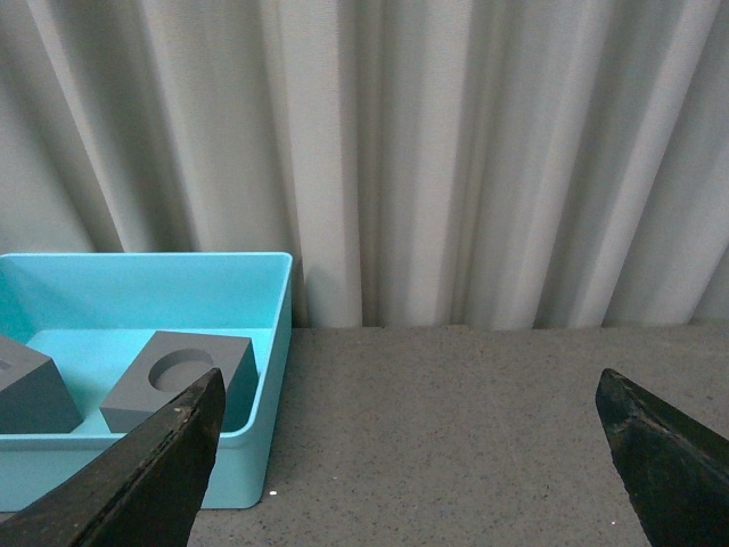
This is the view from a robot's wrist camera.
What is the distance between the camera and point (450, 460)?
About 15.5 inches

Give the depth of point (709, 37) relative to the camera.
About 16.1 inches

Camera-wise, point (697, 114) or point (662, 334), which is closer?
Point (697, 114)

Where along the depth axis is point (349, 292), counting from the camera?
About 21.1 inches

Between point (549, 356) and point (581, 54), which is at greater depth?
Point (549, 356)

If you stretched a string from point (549, 356) straight to point (697, 114), how long would it be?
About 11.4 inches

Give an estimate of the distance between point (450, 460) and point (709, 37).
About 17.7 inches

